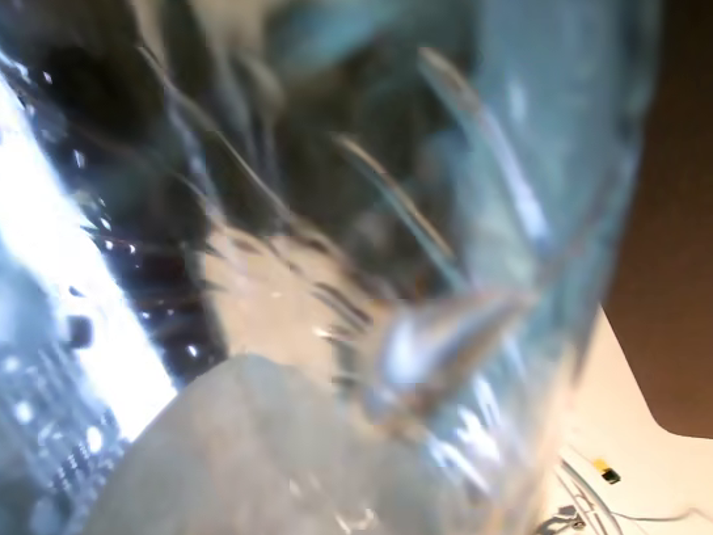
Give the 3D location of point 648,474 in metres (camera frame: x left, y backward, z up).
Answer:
(-0.140, -0.232, -0.100)

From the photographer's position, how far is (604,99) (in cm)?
17.6

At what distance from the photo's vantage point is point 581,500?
0.275 meters

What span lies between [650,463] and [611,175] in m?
0.141

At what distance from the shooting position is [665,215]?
0.182 metres

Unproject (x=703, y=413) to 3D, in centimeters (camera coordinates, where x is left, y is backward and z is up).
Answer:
(-14.3, -20.1, -6.1)

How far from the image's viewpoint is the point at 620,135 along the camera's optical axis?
180 mm

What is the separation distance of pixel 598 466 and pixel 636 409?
1.97 inches

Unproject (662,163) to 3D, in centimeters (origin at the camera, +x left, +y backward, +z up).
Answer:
(-10.5, -17.4, 3.5)

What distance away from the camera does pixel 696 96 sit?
0.158 m

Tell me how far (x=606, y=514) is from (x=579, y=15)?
0.247 meters

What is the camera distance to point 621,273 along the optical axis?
0.674ft

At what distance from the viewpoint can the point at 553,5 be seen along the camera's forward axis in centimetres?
17.8

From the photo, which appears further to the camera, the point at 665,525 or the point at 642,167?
the point at 665,525

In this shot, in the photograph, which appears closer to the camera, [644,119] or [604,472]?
[644,119]

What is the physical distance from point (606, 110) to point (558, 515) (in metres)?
0.239

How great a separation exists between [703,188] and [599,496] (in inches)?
7.11

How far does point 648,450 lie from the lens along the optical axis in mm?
226

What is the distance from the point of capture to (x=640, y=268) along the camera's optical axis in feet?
0.650

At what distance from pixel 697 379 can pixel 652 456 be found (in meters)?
0.051
